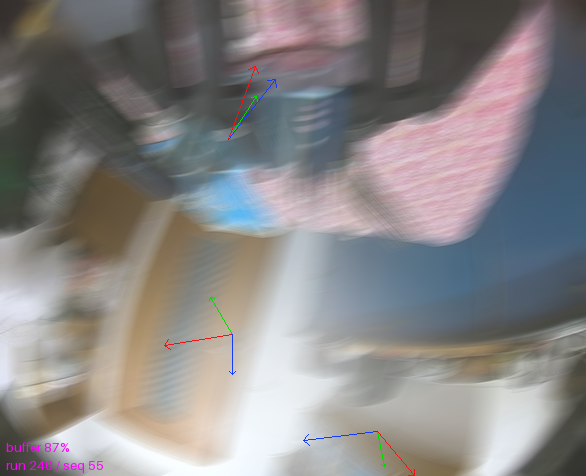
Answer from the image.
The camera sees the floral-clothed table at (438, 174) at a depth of 10 inches.
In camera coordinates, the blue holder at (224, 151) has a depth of 8 inches.
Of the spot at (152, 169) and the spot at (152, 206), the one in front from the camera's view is the spot at (152, 169).
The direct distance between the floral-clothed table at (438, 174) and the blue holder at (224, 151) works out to 10 inches.
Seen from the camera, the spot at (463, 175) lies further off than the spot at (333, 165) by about 5 inches.
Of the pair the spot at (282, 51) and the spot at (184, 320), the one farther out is the spot at (184, 320).
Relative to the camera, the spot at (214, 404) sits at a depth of 39 inches.
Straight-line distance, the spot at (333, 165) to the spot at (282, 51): 6 inches.
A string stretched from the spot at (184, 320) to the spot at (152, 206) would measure 30 inches.
